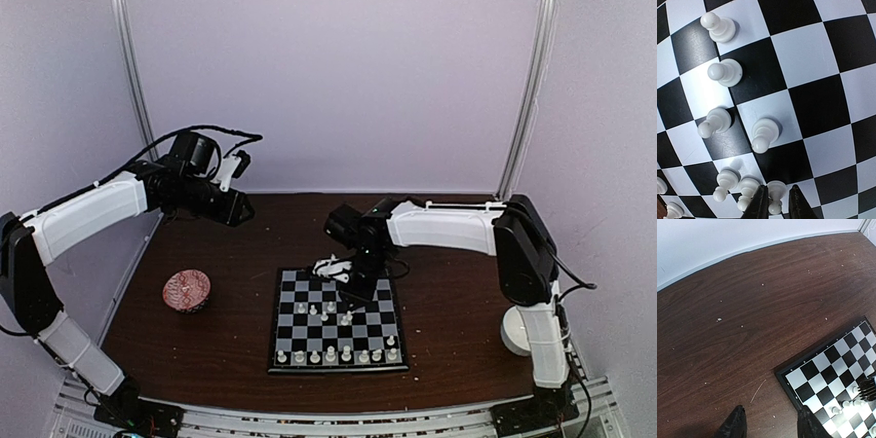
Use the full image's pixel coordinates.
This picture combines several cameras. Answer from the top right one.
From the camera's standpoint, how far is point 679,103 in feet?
0.315

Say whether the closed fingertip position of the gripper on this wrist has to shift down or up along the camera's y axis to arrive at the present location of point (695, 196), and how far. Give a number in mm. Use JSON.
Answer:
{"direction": "down", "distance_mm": 24}

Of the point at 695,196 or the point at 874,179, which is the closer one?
the point at 874,179

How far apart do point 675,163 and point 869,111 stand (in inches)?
5.90

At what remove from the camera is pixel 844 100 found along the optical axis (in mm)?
83

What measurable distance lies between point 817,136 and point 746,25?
78 mm

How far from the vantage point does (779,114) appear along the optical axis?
8.9 cm

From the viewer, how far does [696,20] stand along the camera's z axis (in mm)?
83

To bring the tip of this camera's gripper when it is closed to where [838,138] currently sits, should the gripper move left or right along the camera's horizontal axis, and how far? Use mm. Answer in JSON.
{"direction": "right", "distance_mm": 37}

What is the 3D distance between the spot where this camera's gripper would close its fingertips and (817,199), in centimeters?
3.5

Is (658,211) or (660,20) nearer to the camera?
(660,20)

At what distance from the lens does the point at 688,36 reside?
86mm

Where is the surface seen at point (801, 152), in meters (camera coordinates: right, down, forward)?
(0.022, 0.027, 0.093)

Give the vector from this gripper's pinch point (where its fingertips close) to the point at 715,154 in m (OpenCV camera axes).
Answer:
(-0.043, -0.022, 0.009)

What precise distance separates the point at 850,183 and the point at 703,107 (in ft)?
0.383

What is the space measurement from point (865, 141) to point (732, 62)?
0.096 meters

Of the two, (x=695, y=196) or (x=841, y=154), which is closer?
(x=841, y=154)

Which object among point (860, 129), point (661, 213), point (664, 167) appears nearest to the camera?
point (860, 129)

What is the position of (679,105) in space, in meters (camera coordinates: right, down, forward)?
(-0.061, -0.003, 0.097)

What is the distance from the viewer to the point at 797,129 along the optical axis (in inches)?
3.53

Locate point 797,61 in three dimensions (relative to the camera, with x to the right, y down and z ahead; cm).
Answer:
(1.7, -2.6, 8.2)

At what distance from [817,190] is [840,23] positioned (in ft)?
0.368

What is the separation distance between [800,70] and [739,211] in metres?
0.121

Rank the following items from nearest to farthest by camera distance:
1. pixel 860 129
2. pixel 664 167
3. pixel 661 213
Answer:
pixel 860 129 → pixel 664 167 → pixel 661 213

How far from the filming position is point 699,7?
3.18 inches

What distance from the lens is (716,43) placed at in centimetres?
8.5

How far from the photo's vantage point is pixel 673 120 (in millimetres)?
100
